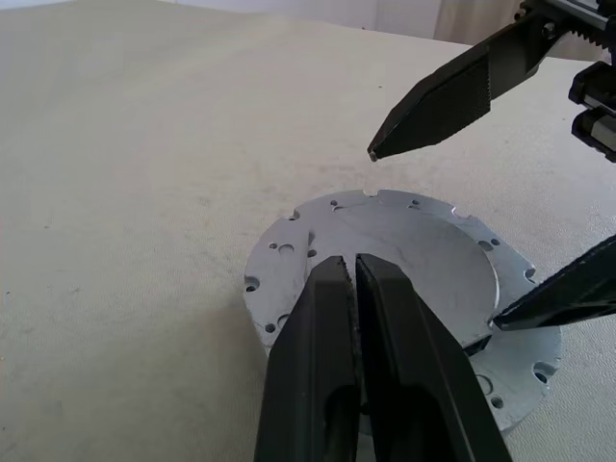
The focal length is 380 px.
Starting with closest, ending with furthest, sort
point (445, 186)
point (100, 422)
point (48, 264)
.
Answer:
point (100, 422) → point (48, 264) → point (445, 186)

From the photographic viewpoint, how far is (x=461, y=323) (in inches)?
4.06

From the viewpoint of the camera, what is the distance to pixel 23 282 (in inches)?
6.04

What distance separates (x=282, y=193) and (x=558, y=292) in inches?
5.57

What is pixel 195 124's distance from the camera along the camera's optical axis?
0.270 metres

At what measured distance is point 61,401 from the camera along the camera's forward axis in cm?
11.9

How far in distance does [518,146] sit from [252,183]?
0.611 feet

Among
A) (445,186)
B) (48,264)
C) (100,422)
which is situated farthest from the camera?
(445,186)

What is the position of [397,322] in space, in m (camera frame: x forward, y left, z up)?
(0.067, -0.016, -0.016)

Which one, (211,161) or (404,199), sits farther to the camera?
(211,161)

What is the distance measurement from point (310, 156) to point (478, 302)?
0.158 meters

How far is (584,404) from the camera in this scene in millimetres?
126

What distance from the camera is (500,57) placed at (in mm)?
132

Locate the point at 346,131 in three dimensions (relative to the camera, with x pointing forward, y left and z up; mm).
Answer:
(270, -27, 73)

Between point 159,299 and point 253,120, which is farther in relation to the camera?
point 253,120

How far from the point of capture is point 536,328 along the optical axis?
0.346 feet

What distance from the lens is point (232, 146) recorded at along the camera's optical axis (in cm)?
24.7

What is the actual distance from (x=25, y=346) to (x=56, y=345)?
0.011 m

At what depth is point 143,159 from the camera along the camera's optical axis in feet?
0.761

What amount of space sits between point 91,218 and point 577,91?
0.218 meters

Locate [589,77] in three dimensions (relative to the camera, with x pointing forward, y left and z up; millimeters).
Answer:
(135, -102, 57)

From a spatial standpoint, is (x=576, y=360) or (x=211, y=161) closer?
(x=576, y=360)

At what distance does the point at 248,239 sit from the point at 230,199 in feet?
0.117
